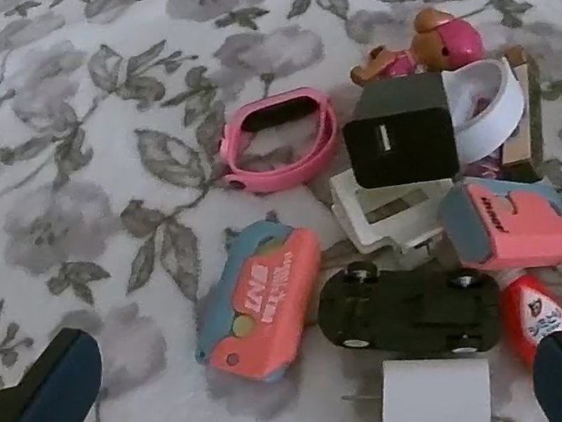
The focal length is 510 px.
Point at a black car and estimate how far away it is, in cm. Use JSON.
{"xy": [420, 313], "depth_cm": 20.1}
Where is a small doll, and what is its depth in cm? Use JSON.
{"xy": [443, 42], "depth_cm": 26.1}
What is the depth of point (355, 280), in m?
0.215
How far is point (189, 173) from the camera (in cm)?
27.3
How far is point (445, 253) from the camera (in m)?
0.229
